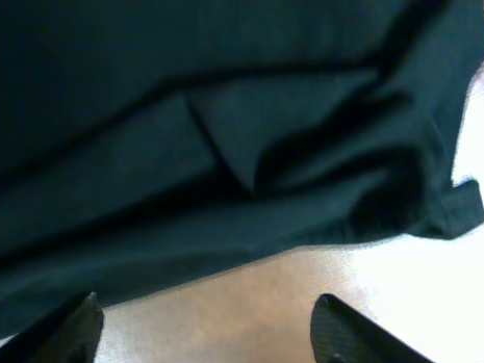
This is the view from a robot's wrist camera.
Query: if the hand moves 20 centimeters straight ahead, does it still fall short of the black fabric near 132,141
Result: no
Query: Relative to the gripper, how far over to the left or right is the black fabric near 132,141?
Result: 42 millimeters to the left.
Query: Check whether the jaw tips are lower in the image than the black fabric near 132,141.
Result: Yes.
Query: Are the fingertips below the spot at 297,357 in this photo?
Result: No.
